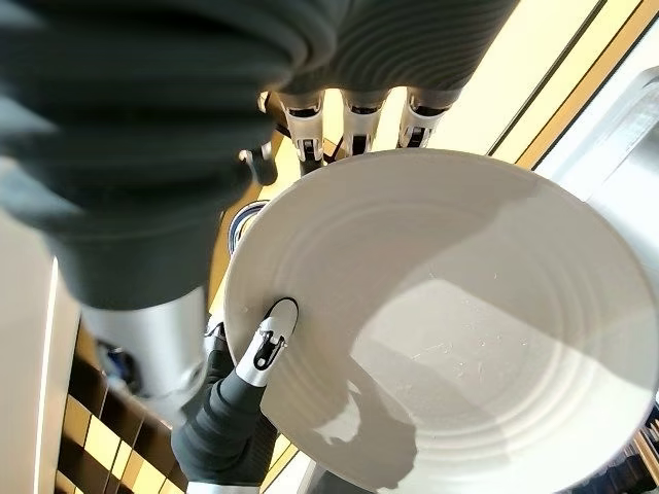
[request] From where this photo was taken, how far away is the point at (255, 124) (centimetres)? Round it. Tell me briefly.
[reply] 6 centimetres from the camera.
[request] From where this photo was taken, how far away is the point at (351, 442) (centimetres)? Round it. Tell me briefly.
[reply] 20 centimetres from the camera.
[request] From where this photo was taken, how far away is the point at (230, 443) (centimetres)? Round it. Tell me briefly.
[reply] 17 centimetres from the camera.
